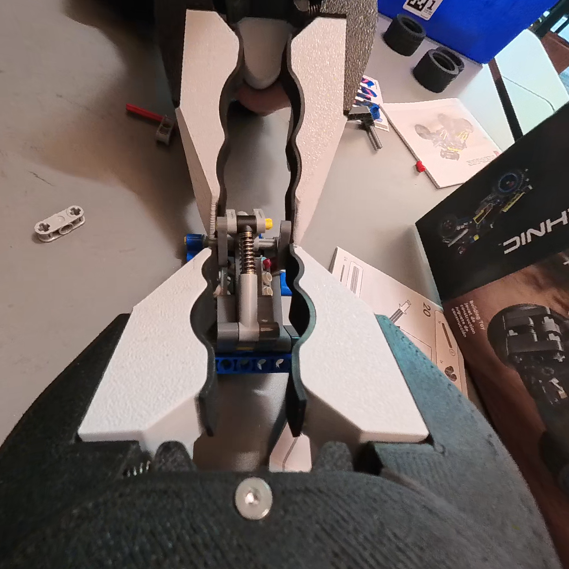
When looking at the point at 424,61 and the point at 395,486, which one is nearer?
the point at 395,486

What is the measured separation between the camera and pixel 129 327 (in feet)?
0.276

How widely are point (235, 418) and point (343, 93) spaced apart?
6.18 inches

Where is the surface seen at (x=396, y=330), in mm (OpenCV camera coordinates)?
(30, 12, 92)

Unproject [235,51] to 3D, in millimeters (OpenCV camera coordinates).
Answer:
(-23, -104, 137)

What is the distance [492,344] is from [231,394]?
156 millimetres

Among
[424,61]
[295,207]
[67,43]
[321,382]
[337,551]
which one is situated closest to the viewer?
[337,551]

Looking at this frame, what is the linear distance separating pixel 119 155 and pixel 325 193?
0.142 m

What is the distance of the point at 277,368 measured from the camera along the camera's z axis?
5.63 inches

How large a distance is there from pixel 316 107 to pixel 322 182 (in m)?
0.033

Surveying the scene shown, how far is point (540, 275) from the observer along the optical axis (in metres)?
0.180

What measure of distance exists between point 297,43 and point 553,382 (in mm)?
206

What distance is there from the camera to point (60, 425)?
0.060 metres

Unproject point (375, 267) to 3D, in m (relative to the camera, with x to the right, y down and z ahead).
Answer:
(0.061, -0.012, 0.226)

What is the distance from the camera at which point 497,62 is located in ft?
1.665

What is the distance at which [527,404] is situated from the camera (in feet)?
0.613

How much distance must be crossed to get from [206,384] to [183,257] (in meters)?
0.113

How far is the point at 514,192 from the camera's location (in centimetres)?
19.3

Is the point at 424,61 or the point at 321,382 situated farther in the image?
the point at 424,61

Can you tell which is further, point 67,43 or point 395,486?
point 67,43

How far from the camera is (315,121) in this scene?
0.477ft

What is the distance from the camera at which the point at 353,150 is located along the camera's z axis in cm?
27.4

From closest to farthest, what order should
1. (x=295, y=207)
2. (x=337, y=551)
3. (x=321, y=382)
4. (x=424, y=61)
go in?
1. (x=337, y=551)
2. (x=321, y=382)
3. (x=295, y=207)
4. (x=424, y=61)
